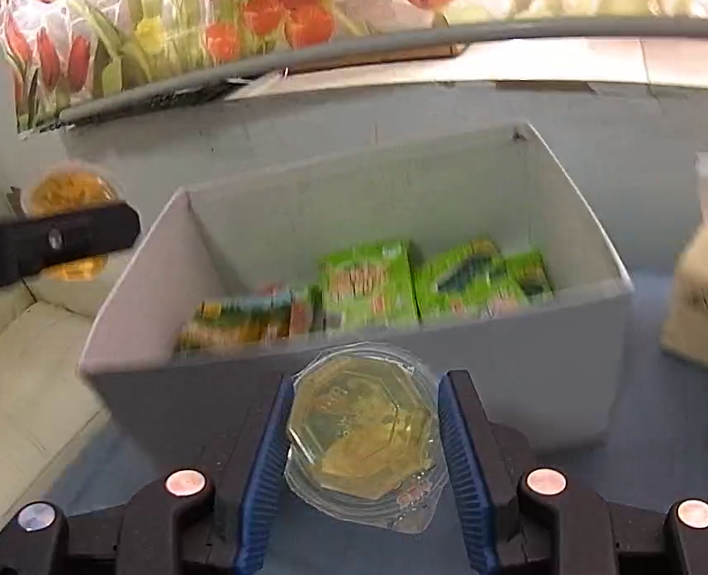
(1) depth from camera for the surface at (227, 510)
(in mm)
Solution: about 74 millimetres
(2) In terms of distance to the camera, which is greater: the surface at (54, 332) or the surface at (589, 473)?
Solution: the surface at (54, 332)
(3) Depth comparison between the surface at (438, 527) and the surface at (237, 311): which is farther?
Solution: the surface at (237, 311)
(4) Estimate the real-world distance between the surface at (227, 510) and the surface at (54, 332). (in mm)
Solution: about 1118 millimetres
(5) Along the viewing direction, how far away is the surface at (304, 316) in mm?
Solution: about 367 millimetres
